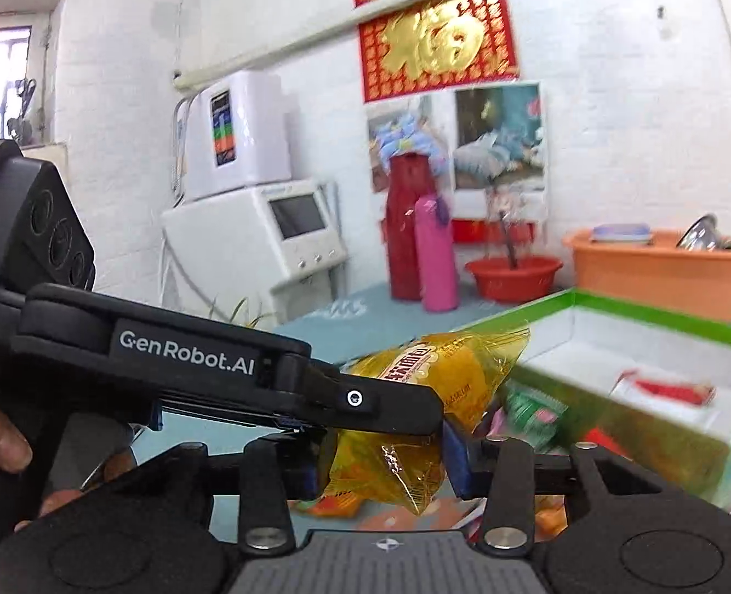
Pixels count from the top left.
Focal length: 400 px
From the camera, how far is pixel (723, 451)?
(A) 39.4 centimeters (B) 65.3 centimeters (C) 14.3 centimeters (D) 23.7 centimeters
C
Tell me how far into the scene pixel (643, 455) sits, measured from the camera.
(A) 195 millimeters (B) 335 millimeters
A
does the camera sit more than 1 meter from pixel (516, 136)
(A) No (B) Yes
A
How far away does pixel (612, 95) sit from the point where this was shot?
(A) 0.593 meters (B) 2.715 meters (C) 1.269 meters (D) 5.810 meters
A
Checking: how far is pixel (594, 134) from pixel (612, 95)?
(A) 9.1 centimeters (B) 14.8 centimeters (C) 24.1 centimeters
A
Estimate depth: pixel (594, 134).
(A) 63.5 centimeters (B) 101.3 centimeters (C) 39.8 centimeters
A
